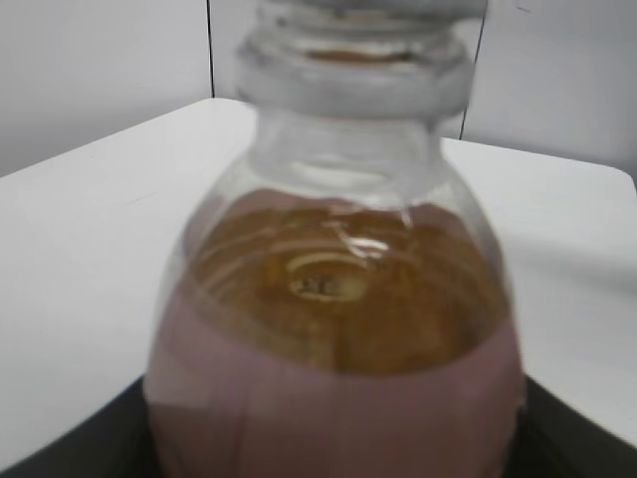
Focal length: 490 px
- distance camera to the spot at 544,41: 57.1 cm
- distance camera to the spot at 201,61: 74.3 cm
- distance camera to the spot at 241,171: 51.8 cm
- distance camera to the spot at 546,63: 57.9 cm
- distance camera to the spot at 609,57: 55.3 cm
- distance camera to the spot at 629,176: 56.0 cm
